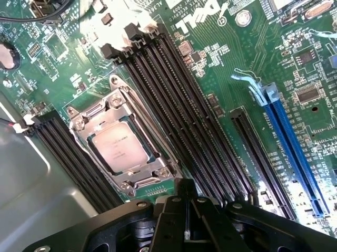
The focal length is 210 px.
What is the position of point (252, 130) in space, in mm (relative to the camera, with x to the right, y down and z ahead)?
(54, 1, 133)

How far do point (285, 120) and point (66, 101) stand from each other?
169 mm

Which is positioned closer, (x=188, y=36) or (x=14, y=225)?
(x=188, y=36)

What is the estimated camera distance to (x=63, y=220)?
0.682 feet

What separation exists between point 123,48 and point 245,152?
0.109 m

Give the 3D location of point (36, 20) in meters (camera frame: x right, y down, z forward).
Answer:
(-0.084, -0.069, 0.131)

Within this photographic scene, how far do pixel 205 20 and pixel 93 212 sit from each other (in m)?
0.224

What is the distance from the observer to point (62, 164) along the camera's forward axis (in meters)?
0.211

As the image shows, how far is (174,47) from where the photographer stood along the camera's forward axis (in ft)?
0.422

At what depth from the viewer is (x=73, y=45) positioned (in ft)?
0.504

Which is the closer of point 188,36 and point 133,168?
point 188,36

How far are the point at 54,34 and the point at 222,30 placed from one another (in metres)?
0.124

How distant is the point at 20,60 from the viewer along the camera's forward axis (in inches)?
6.94

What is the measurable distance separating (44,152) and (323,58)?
0.245m

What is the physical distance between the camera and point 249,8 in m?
0.111

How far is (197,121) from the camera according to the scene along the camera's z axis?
0.143 metres

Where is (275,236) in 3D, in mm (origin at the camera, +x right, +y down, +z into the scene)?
(43, 44, 83)

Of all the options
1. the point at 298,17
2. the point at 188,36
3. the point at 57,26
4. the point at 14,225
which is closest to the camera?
the point at 298,17

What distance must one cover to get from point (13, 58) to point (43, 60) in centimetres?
2.6

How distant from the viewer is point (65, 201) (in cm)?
21.7

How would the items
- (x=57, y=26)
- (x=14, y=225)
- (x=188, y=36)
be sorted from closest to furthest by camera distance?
(x=188, y=36)
(x=57, y=26)
(x=14, y=225)

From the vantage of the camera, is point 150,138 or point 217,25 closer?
point 217,25

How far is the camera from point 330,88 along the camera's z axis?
115 millimetres
